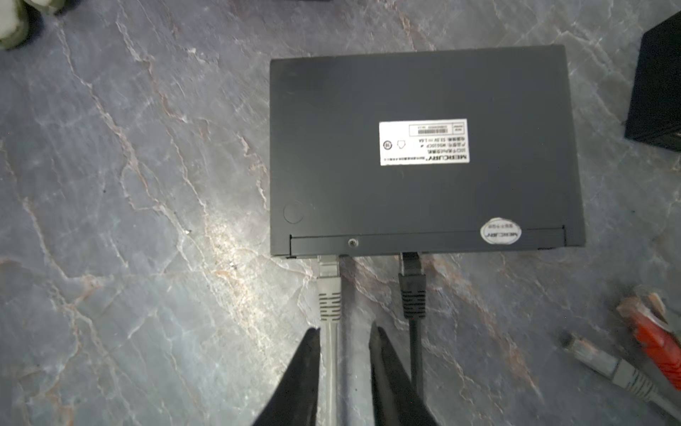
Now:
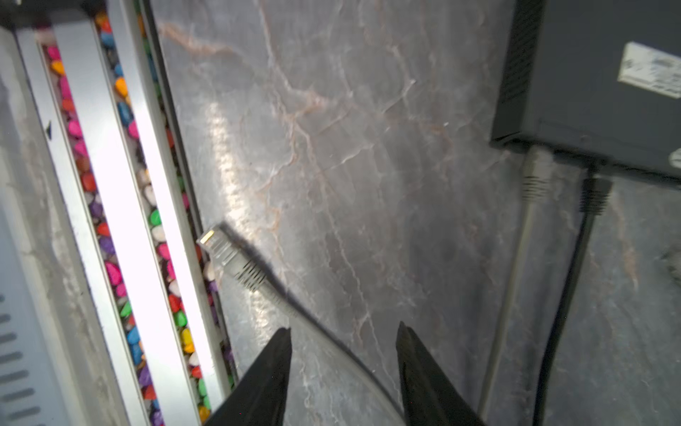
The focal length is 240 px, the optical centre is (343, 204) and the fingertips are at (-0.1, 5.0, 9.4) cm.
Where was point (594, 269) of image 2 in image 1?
[468, 385]
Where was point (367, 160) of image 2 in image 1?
[154, 328]
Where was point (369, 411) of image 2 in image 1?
out of view
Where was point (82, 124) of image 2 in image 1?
out of view
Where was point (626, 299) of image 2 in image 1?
[531, 415]
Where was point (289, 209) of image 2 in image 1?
[82, 403]
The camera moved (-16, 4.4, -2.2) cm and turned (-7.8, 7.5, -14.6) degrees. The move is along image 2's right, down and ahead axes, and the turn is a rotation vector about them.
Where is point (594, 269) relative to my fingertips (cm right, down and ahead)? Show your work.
Same point in image 1: (468, 385)
Lens distortion: small
With the camera's turn undone = (468, 385) rotated by (7.8, -7.5, 14.6) degrees = (383, 350)
Shift in x = 383 - 594 = -211 px
Pixels from centre = 383 - 343 = 40 px
Depth = (focal length · move right - pixels from centre · move ahead) / shift = (240 · (-16) - 40 · (-2.2)) / (-211) = (-3840 - (-88)) / (-211) = -3752 / (-211) = 17.8 cm
Right of the camera ≈ 18.6 cm
Down from the camera ≈ 4.5 cm
From the fingertips = (right, down, depth) - fingertips = (18.6, 4.5, 17.8) - (-0.1, 5.0, 9.4) = (18.7, -0.5, 8.4) cm
Between the fingers? no
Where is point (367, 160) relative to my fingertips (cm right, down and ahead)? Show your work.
Same point in image 1: (154, 328)
Lens distortion: small
With the camera's turn undone = (154, 328) rotated by (7.8, -7.5, 14.6) degrees = (84, 244)
Shift in x = 84 - 367 = -283 px
Pixels from centre = 84 - 343 = -259 px
Depth = (focal length · move right - pixels from centre · move ahead) / shift = (240 · (-16) - (-259) · (-2.2)) / (-283) = (-3840 - 569.8) / (-283) = -4409.8 / (-283) = 15.6 cm
Right of the camera ≈ 1.5 cm
Down from the camera ≈ -2.7 cm
From the fingertips = (right, down, depth) - fingertips = (1.5, -2.7, 15.6) - (-0.1, 5.0, 9.4) = (1.6, -7.7, 6.2) cm
Between the fingers? no
